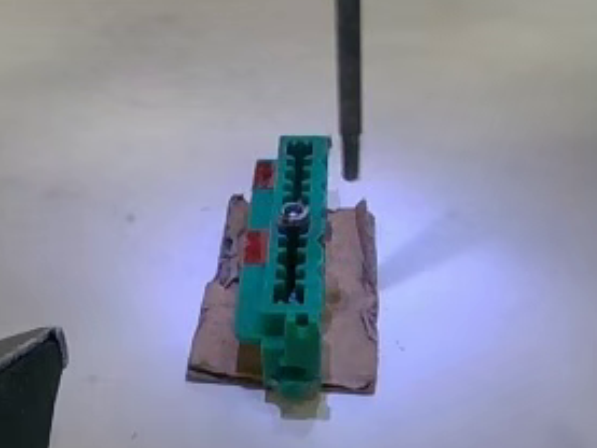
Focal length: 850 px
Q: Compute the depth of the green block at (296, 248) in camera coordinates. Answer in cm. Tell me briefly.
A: About 13.3 centimetres.
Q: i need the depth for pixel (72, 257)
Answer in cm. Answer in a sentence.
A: It's roughly 14.9 centimetres from the lens.
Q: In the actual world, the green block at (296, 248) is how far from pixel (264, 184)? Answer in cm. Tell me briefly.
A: Around 2.0 centimetres, point to point.
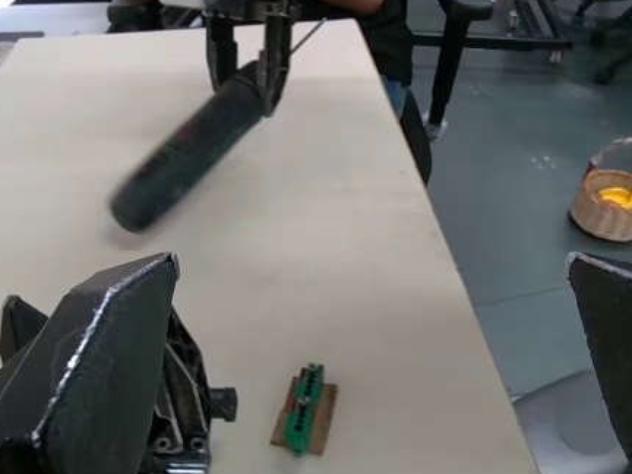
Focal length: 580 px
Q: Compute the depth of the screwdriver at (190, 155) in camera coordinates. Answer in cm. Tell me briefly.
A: About 39.6 centimetres.
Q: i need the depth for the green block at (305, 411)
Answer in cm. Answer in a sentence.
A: It's roughly 29.1 centimetres from the lens.
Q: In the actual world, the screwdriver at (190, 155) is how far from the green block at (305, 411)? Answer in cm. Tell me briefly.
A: Around 19.6 centimetres, point to point.
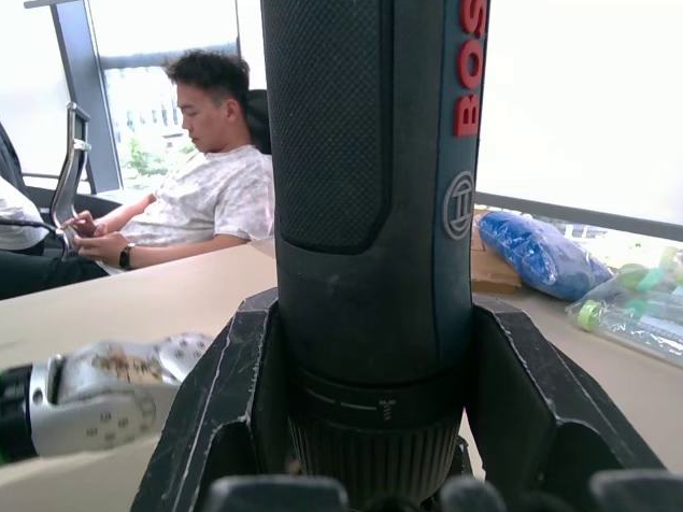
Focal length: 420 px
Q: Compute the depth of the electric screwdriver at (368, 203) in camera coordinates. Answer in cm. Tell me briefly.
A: About 6.2 centimetres.
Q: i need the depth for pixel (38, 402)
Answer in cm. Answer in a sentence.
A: It's roughly 23.4 centimetres from the lens.
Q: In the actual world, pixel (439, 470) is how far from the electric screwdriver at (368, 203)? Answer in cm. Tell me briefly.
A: Around 5.9 centimetres, point to point.
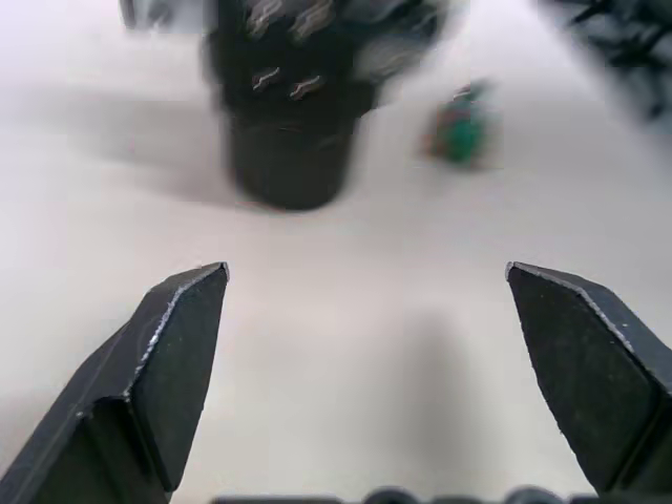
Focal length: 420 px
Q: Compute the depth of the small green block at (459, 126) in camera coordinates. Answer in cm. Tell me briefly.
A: About 17.4 centimetres.
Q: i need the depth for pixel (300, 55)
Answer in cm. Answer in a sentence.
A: It's roughly 10.2 centimetres from the lens.
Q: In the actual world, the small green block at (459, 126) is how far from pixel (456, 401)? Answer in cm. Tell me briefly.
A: Around 11.5 centimetres, point to point.
